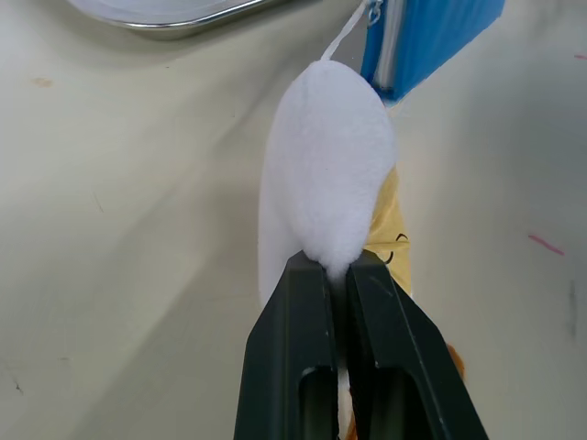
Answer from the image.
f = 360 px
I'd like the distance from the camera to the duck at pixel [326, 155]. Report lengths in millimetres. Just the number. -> 82
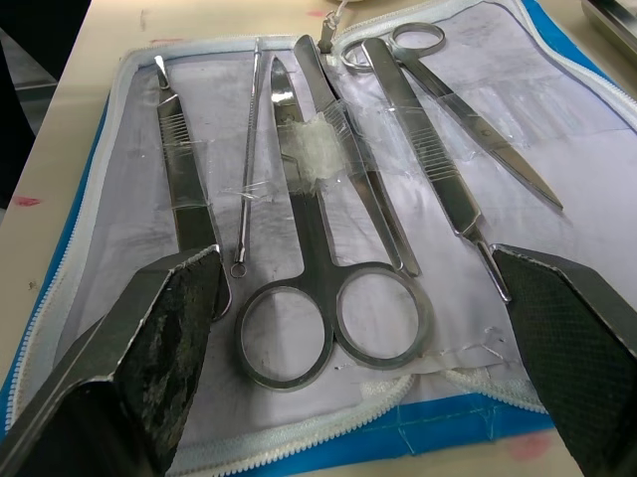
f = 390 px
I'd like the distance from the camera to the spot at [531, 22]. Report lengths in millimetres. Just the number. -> 168
